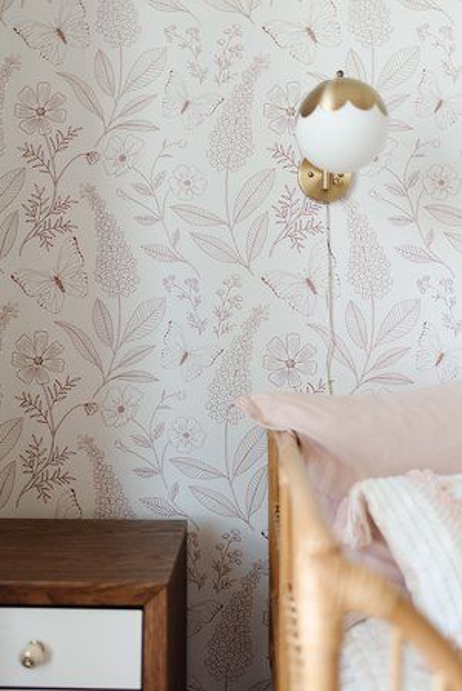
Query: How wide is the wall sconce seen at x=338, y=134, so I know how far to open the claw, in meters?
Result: 0.180 meters
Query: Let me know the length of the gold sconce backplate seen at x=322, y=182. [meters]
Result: 0.113 meters
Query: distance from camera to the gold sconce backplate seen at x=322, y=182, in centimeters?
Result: 281.8 centimeters
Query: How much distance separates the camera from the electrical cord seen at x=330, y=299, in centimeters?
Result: 285.2 centimeters
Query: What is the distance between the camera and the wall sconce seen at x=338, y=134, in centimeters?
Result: 253.1 centimeters
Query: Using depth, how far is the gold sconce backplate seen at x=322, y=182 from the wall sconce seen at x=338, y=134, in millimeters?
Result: 294 millimeters
